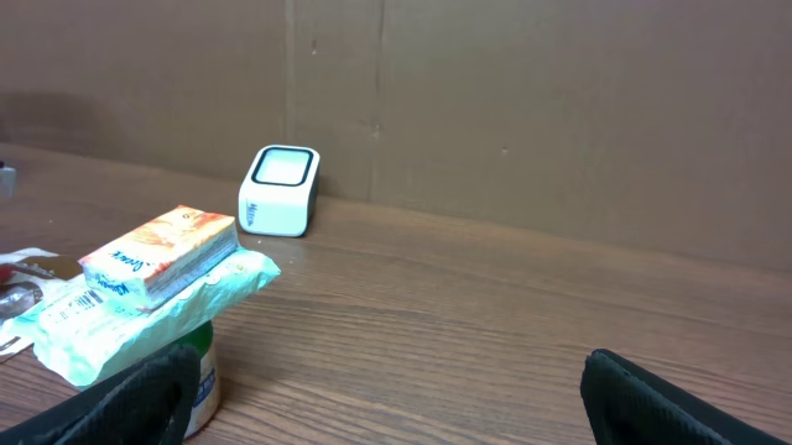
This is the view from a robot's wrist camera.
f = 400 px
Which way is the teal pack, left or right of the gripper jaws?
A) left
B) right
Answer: A
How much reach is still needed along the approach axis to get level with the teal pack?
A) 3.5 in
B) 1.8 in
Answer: A
